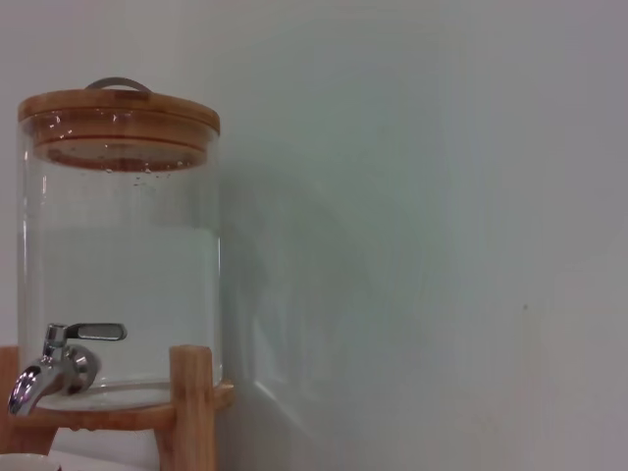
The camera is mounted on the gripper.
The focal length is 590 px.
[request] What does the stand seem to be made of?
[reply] Wood.
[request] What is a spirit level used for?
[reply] A spirit level is used to check whether a surface is perfectly horizontal or vertical.
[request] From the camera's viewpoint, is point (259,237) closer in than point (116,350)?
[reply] no
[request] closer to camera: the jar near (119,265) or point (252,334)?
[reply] the jar near (119,265)
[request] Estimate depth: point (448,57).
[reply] 46.4 cm
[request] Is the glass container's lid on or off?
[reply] On.
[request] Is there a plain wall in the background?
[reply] Yes, a plain pale wall fills the background.
